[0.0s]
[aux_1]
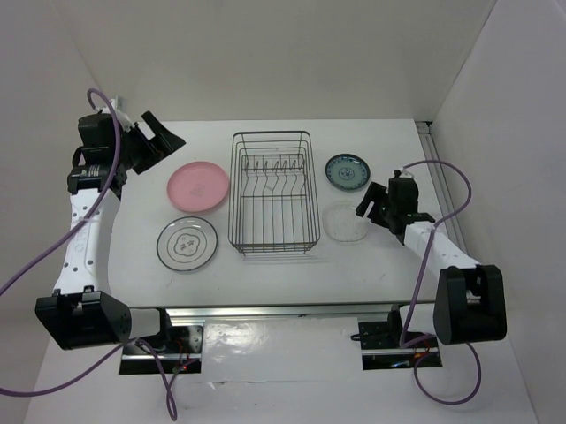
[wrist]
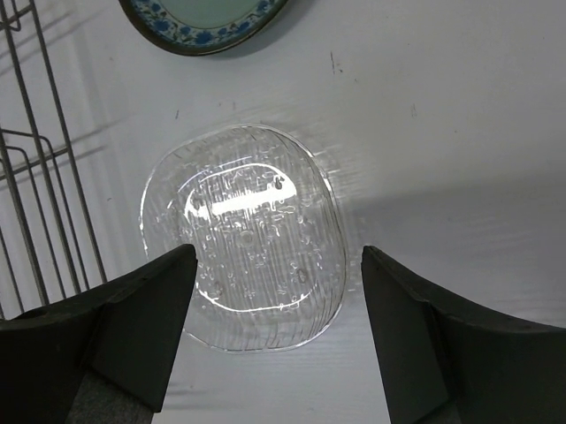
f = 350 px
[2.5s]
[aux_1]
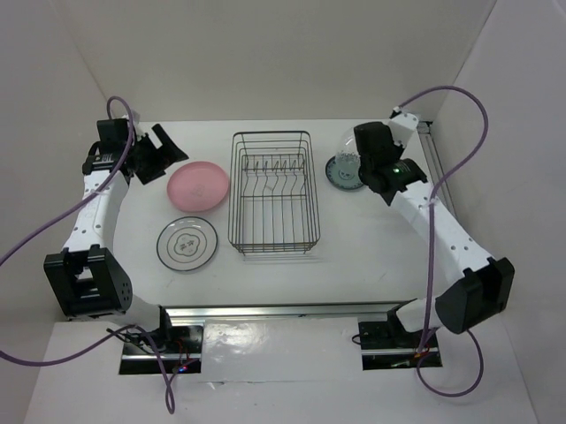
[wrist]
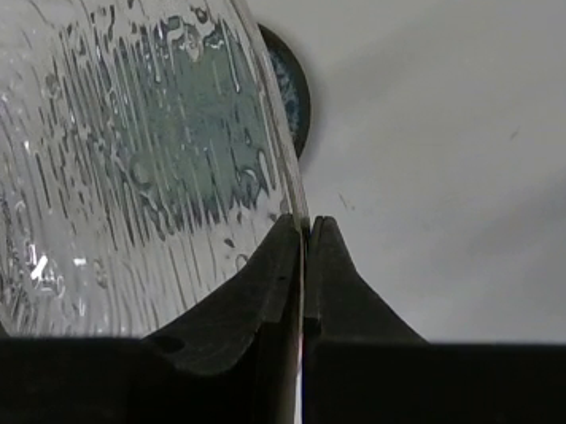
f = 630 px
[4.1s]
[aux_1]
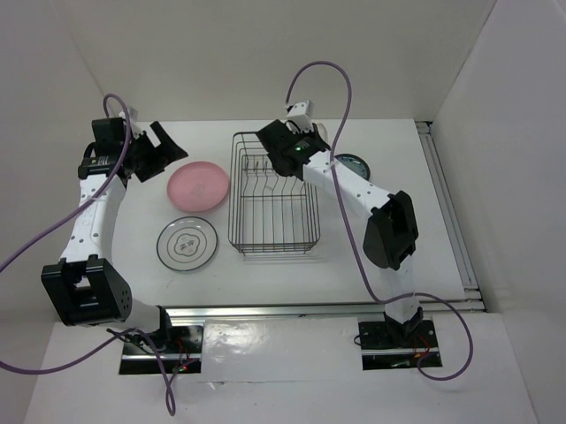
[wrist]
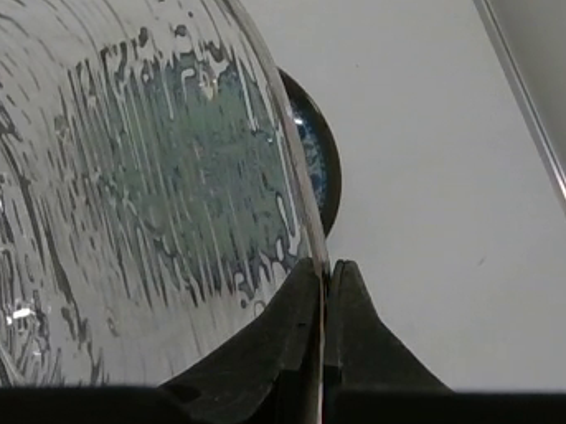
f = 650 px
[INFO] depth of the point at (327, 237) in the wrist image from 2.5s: 5.0 inches
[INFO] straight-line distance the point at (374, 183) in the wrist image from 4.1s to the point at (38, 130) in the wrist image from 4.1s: 11.5 inches
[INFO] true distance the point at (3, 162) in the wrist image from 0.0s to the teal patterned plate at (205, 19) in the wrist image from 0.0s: 9.0 inches
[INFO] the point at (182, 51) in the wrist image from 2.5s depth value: 7.3 inches
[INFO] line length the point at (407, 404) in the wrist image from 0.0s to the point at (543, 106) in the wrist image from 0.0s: 6.2 inches
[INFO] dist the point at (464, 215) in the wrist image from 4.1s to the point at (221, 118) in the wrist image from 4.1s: 13.7 inches
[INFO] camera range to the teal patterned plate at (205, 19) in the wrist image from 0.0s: 8.9 inches
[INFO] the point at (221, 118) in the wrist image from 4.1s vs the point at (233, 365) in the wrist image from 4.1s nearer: the point at (233, 365) in the wrist image from 4.1s
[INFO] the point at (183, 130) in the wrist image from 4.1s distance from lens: 6.9 inches
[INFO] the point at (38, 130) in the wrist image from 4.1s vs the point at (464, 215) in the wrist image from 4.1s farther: the point at (464, 215) in the wrist image from 4.1s
